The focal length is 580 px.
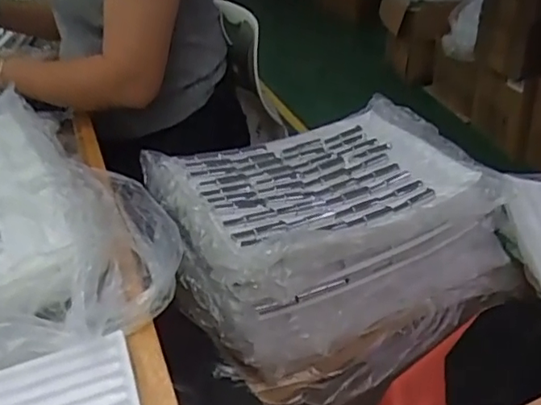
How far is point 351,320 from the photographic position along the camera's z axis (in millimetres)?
828

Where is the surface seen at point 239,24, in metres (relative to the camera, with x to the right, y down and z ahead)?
(-0.059, -0.346, 1.151)

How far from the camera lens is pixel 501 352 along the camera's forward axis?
689 mm

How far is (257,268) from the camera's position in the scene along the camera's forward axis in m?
0.69

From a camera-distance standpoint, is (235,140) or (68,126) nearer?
(68,126)

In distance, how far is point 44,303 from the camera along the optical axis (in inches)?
23.15

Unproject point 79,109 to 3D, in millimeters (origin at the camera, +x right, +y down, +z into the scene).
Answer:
(-315, -153, 1003)

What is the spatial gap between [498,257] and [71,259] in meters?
0.68

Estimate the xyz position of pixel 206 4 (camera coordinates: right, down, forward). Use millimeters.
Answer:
(-108, -343, 1030)

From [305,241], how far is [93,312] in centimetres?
28.1

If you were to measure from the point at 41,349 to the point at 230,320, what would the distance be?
26.6 cm

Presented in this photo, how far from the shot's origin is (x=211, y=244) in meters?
0.74

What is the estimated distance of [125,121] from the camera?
3.351 feet

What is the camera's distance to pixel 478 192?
2.791 ft

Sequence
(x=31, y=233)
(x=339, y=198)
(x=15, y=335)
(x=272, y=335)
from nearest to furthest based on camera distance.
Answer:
(x=15, y=335)
(x=31, y=233)
(x=272, y=335)
(x=339, y=198)

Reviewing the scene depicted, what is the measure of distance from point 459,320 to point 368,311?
14.4 cm

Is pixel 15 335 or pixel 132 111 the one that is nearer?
pixel 15 335

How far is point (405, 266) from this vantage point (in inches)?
33.76

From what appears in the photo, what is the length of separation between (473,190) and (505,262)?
169mm

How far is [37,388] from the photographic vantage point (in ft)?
1.71

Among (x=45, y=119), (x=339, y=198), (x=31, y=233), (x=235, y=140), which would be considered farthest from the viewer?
(x=235, y=140)

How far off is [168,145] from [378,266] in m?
0.46

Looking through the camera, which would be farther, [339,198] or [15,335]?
[339,198]
